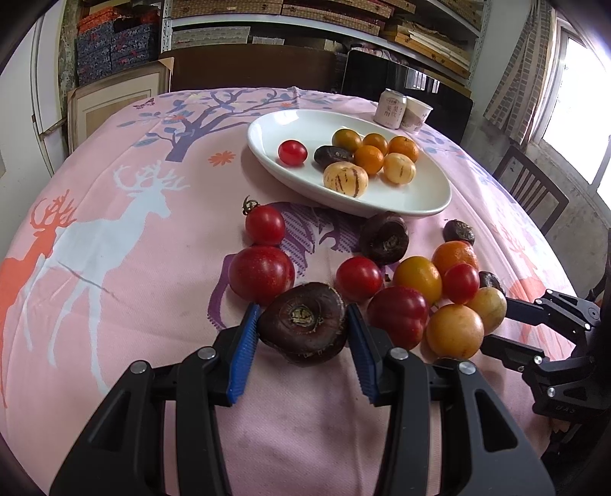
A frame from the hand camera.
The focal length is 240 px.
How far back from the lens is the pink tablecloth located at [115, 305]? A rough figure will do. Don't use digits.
twelve centimetres
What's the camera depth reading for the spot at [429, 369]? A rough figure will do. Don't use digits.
seven centimetres
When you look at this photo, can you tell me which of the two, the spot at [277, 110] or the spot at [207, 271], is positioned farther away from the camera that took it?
the spot at [277, 110]
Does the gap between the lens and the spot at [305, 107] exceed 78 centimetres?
no
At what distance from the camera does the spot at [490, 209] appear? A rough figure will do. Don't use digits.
thirty centimetres
